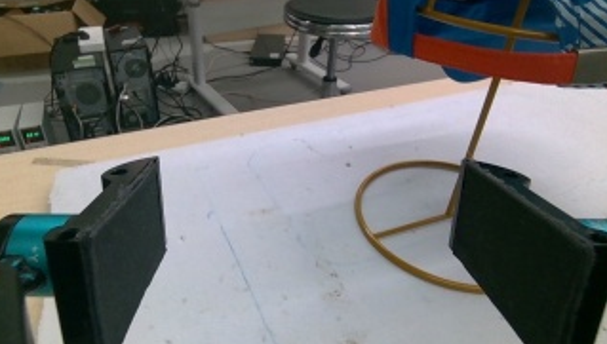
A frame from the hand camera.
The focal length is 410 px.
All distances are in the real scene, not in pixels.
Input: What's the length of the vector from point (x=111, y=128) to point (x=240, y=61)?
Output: 3.6 ft
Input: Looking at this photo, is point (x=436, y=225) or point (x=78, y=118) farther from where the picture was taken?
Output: point (x=78, y=118)
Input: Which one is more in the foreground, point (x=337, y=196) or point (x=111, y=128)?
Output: point (x=337, y=196)
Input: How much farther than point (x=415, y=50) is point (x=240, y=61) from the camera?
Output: 7.0 ft
